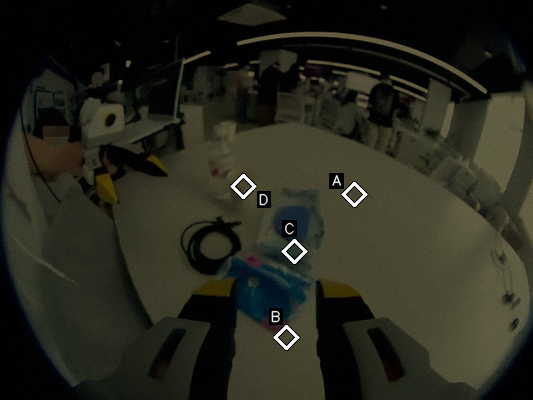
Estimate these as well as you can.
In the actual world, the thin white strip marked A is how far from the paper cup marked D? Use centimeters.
~34.0 centimeters

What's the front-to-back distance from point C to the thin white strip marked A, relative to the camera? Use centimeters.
~18.7 centimeters

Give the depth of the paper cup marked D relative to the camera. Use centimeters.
~34.0 centimeters

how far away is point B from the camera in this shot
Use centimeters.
~19.8 centimeters

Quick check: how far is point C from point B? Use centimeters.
~15.4 centimeters

